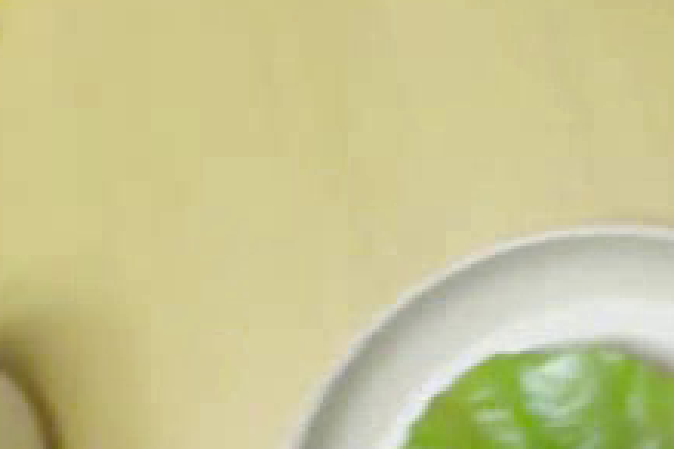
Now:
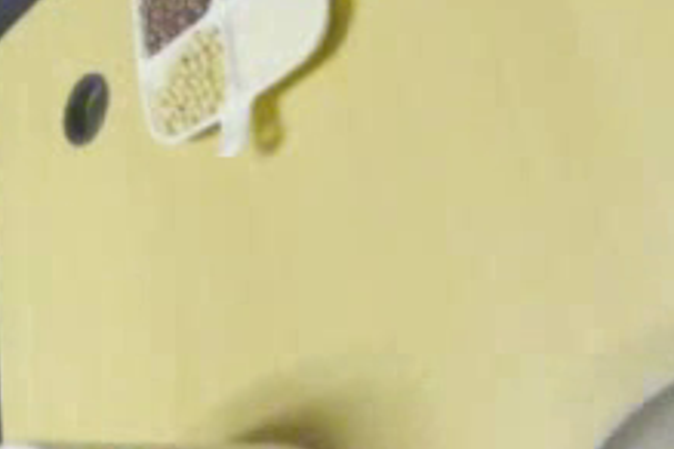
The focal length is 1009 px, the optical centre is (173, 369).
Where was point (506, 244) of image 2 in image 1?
[238, 148]
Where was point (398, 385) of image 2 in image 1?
[110, 300]
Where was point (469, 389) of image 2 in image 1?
[188, 304]
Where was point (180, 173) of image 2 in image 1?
out of view
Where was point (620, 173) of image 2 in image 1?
[375, 76]
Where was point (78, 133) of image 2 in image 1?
out of view
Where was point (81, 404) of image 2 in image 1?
out of view
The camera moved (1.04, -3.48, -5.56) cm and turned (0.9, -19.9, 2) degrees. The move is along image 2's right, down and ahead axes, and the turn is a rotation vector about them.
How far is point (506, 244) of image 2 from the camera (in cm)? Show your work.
In image 1: (238, 148)
Lens distortion: too large to triangulate
Depth by eye ≈ 40.8 cm
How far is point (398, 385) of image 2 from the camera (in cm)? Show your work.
In image 1: (110, 300)
Lens distortion: too large to triangulate
Depth by eye ≈ 44.7 cm
